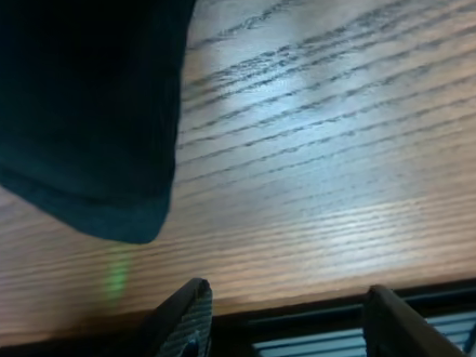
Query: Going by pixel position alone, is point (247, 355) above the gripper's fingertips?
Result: No.
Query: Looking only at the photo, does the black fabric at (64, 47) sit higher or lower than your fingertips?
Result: Higher.
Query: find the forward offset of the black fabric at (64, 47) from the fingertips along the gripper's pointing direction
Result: 2 centimeters.
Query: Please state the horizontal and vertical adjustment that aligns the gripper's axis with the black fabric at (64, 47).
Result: Left: 5 centimeters / up: 6 centimeters.
